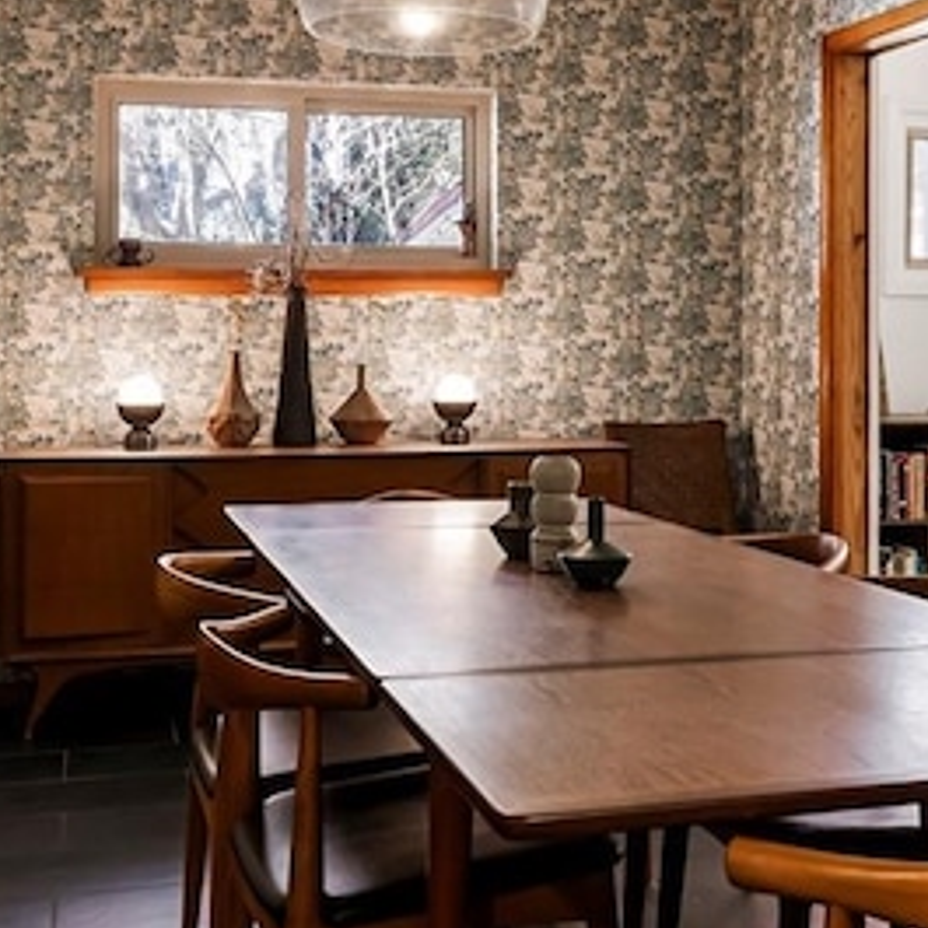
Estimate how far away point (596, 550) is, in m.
2.363
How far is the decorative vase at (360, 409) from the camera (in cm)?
506.6
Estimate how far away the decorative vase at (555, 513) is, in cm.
264.5
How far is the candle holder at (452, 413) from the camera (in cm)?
519.5
